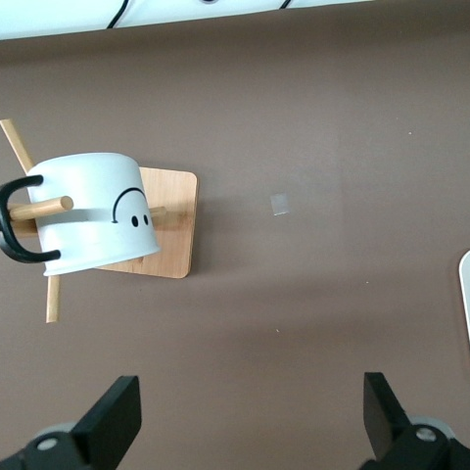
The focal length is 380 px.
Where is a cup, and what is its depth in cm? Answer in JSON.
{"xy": [106, 229], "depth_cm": 29.3}
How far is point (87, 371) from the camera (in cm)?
59.3
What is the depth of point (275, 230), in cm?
56.8
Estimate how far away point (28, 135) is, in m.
0.579
